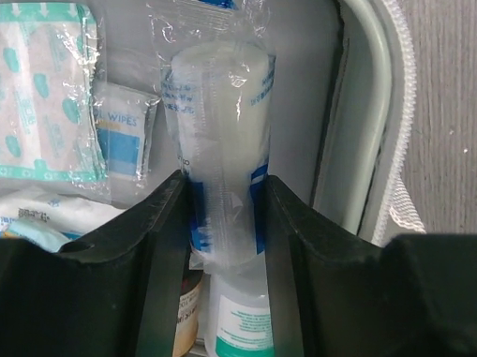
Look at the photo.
Q: How wide is the wipes sachet from the gripper's point of view?
A: The wipes sachet: about 2.7 centimetres.
Q: Estimate, in the real 3D scene, the distance from the white bottle at column 244, row 326 to the wipes sachet at column 122, row 130.
A: I get 11.1 centimetres.
Q: Which of the plastic-wrapped white bandage roll and the white bottle is the camera farther from?
A: The white bottle is more distant.
